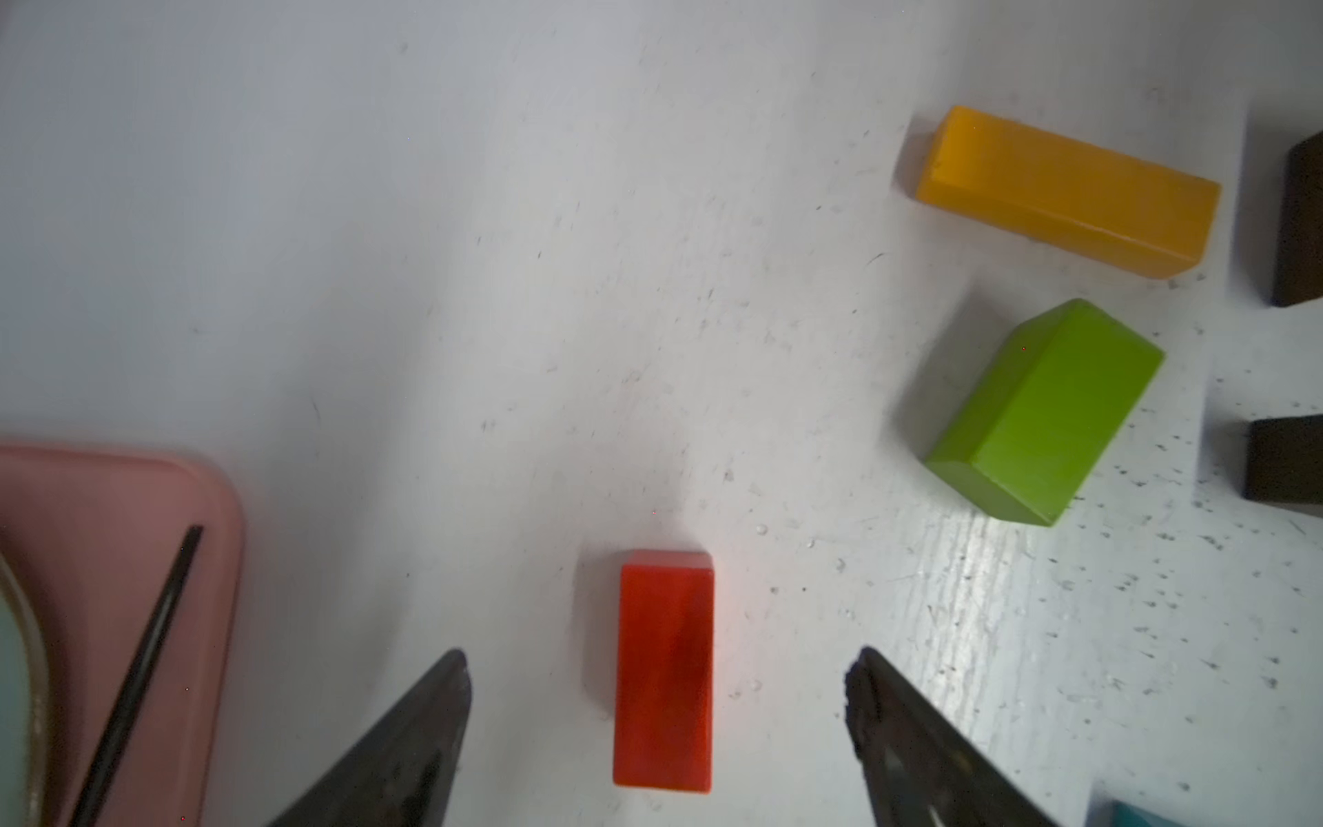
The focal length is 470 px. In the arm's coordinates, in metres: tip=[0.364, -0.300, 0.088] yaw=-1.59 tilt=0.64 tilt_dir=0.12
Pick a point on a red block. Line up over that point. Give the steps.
Red block: at (663, 673)
Going straight down, the gripper lands at: (674, 609)
Offset right in the picture ≈ -0.004 m
Offset up in the picture ≈ -0.017 m
Picture right, in the arm's axes = (cos(yaw), sin(yaw)) = (cos(-1.59), sin(-1.59)) = (-0.019, -1.000)
Picture up, in the arm's axes = (-sin(yaw), cos(yaw)) = (1.000, -0.019)
Move = offset right * picture right + offset up * picture up = -0.004 * (-0.019, -1.000) + (-0.017) * (1.000, -0.019) = (-0.017, 0.004) m
Goal = tip + move = (0.364, -0.300) + (-0.017, 0.004) = (0.347, -0.296) m
Distance to move = sqrt((-0.017)^2 + 0.004^2) = 0.017 m
Lined up already (within 0.02 m)? 0.017 < 0.02, so yes
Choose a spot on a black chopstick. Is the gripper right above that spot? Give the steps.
Black chopstick: at (112, 742)
Going straight down, the gripper lands at: (674, 609)
Offset right in the picture ≈ -0.214 m
Offset up in the picture ≈ -0.054 m
Picture right, in the arm's axes = (cos(yaw), sin(yaw)) = (cos(-1.59), sin(-1.59)) = (-0.019, -1.000)
Picture up, in the arm's axes = (-sin(yaw), cos(yaw)) = (1.000, -0.019)
Move = offset right * picture right + offset up * picture up = -0.214 * (-0.019, -1.000) + (-0.054) * (1.000, -0.019) = (-0.050, 0.215) m
Goal = tip + move = (0.364, -0.300) + (-0.050, 0.215) = (0.314, -0.085) m
Distance to move = sqrt((-0.050)^2 + 0.215^2) = 0.221 m
Lined up (within 0.02 m)? 0.221 >= 0.02, so no
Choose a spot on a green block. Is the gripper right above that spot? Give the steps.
Green block: at (1017, 452)
Going straight down, the gripper lands at: (674, 609)
Offset right in the picture ≈ 0.103 m
Offset up in the picture ≈ 0.043 m
Picture right, in the arm's axes = (cos(yaw), sin(yaw)) = (cos(-1.59), sin(-1.59)) = (-0.019, -1.000)
Picture up, in the arm's axes = (-sin(yaw), cos(yaw)) = (1.000, -0.019)
Move = offset right * picture right + offset up * picture up = 0.103 * (-0.019, -1.000) + 0.043 * (1.000, -0.019) = (0.041, -0.104) m
Goal = tip + move = (0.364, -0.300) + (0.041, -0.104) = (0.405, -0.404) m
Distance to move = sqrt(0.041^2 + (-0.104)^2) = 0.112 m
Lined up (within 0.02 m)? 0.112 >= 0.02, so no
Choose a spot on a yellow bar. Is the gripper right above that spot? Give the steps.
Yellow bar: at (1123, 211)
Going straight down, the gripper lands at: (674, 609)
Offset right in the picture ≈ 0.154 m
Offset up in the picture ≈ 0.120 m
Picture right, in the arm's axes = (cos(yaw), sin(yaw)) = (cos(-1.59), sin(-1.59)) = (-0.019, -1.000)
Picture up, in the arm's axes = (-sin(yaw), cos(yaw)) = (1.000, -0.019)
Move = offset right * picture right + offset up * picture up = 0.154 * (-0.019, -1.000) + 0.120 * (1.000, -0.019) = (0.117, -0.156) m
Goal = tip + move = (0.364, -0.300) + (0.117, -0.156) = (0.481, -0.456) m
Distance to move = sqrt(0.117^2 + (-0.156)^2) = 0.195 m
Lined up (within 0.02 m)? 0.195 >= 0.02, so no
